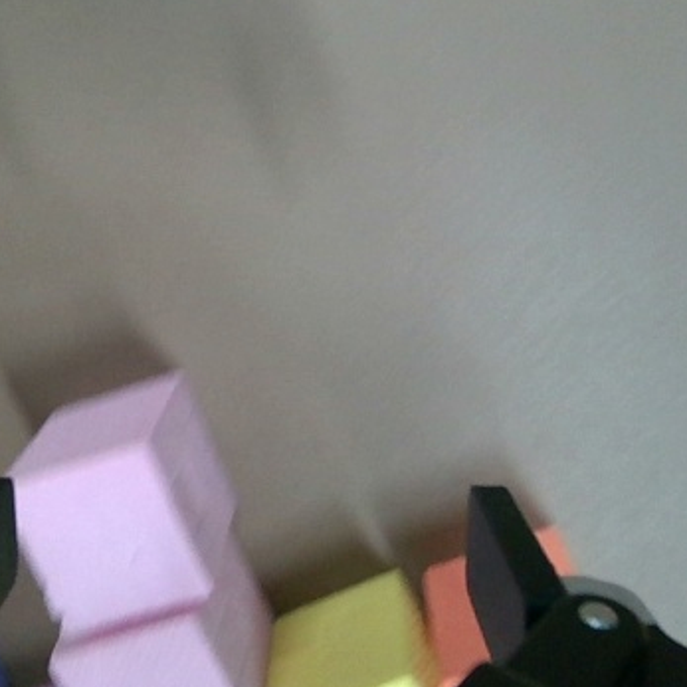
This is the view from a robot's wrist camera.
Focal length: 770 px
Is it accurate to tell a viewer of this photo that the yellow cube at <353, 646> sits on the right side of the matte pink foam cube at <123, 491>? yes
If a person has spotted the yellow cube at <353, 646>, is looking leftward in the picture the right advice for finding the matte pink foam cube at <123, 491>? yes
